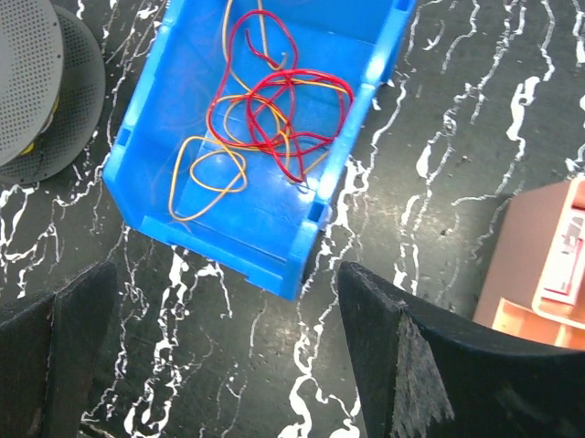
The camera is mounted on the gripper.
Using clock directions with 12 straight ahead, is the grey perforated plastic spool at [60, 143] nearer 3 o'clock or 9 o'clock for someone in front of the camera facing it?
3 o'clock
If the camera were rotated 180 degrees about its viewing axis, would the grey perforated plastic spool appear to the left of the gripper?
no
